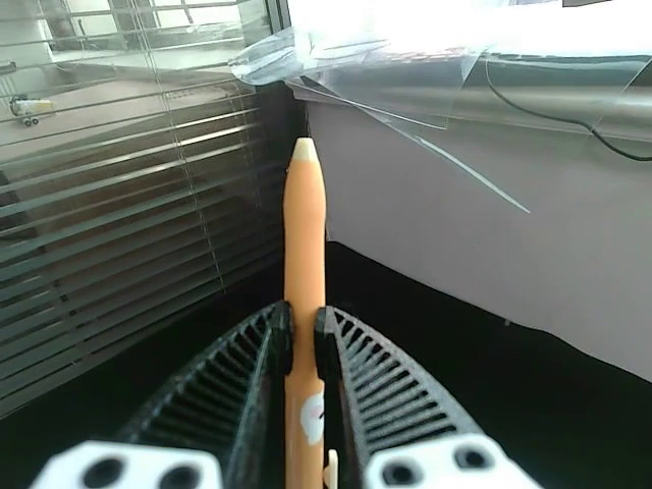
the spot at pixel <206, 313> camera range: 72.3 centimeters
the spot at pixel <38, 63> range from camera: 49.0 centimeters
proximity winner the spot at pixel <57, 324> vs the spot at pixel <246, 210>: the spot at pixel <57, 324>
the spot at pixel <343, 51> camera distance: 51.2 centimeters
